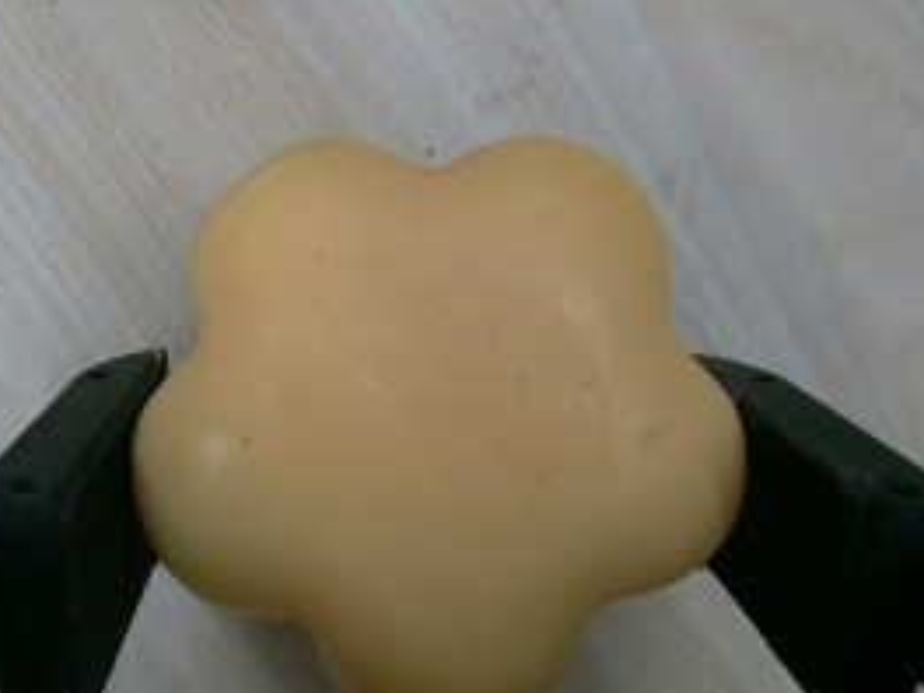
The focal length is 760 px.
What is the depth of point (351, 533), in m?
0.068
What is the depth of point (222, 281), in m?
0.074
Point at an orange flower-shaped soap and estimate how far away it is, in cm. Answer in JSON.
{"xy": [442, 446], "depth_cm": 6.9}
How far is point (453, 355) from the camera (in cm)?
7.0
